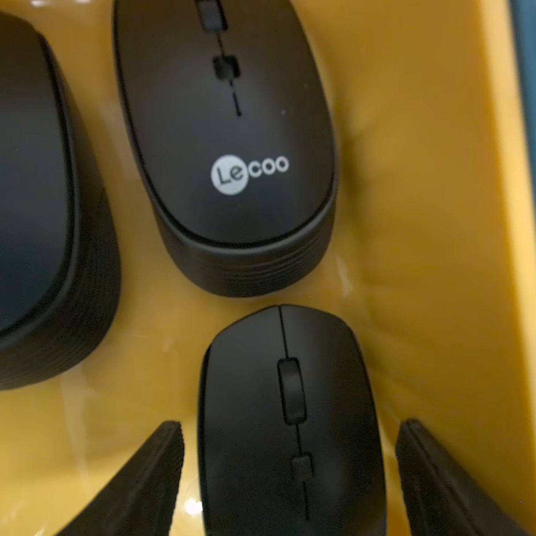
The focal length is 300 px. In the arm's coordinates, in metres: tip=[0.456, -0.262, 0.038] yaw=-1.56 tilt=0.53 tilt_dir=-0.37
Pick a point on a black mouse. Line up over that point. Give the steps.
Black mouse: pixel (290, 394)
Spot straight below the gripper: (288, 437)
Gap right in the image ≈ -0.001 m
Gap up in the image ≈ 0.016 m
Image right, in the arm's axes = (cos(yaw), sin(yaw)) = (cos(-1.56), sin(-1.56)) = (0.011, -1.000)
Image up, in the arm's axes = (-sin(yaw), cos(yaw)) = (1.000, 0.011)
Move = gap right × image right + gap up × image up = -0.001 × (0.011, -1.000) + 0.016 × (1.000, 0.011) = (0.016, 0.001) m
Goal = tip + move = (0.456, -0.262) + (0.016, 0.001) = (0.472, -0.261) m
Length of the move = √(0.016² + 0.001²) = 0.016 m
Lined up before moving (within 0.02 m)? 0.016 < 0.02, so yes
